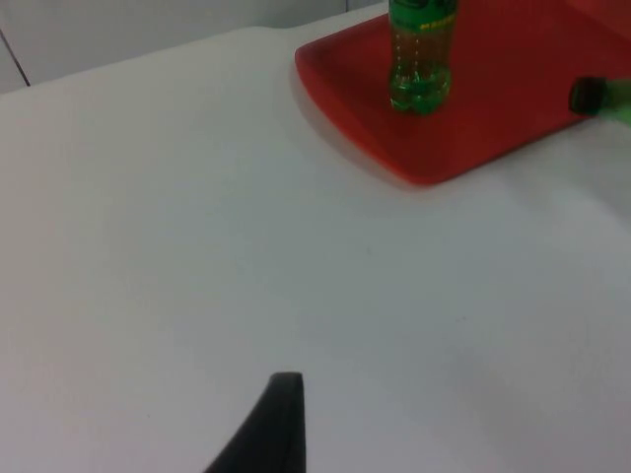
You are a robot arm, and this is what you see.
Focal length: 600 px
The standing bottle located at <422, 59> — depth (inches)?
about 22.1in

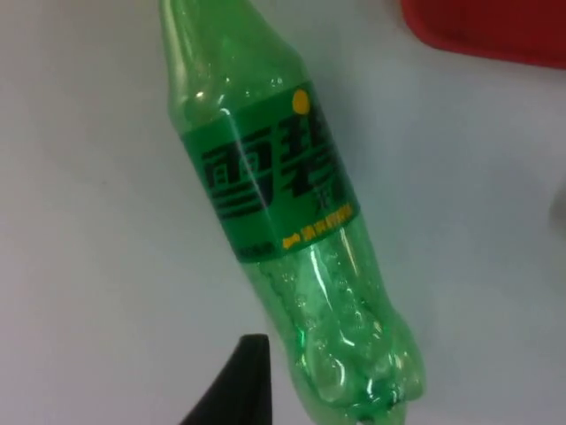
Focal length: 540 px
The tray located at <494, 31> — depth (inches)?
about 10.8in

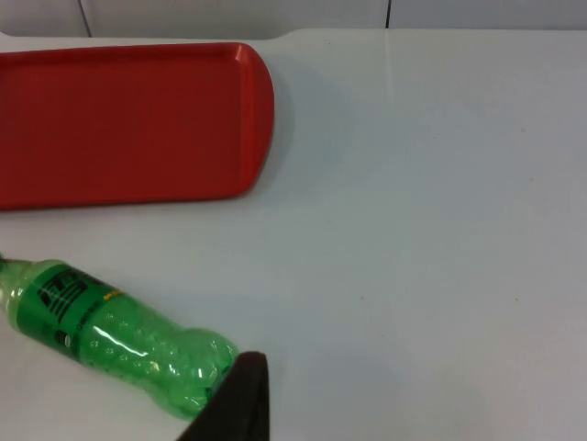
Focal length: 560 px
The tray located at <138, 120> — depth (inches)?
about 24.2in

